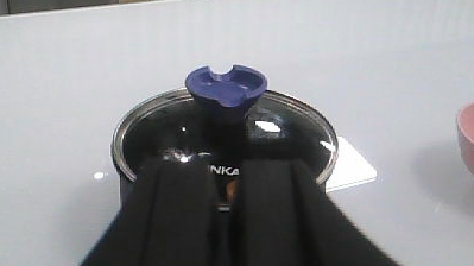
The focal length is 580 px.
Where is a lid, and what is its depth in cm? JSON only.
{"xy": [171, 127], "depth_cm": 46.7}
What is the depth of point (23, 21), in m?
0.899
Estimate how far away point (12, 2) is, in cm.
136.9
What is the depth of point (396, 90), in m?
0.717
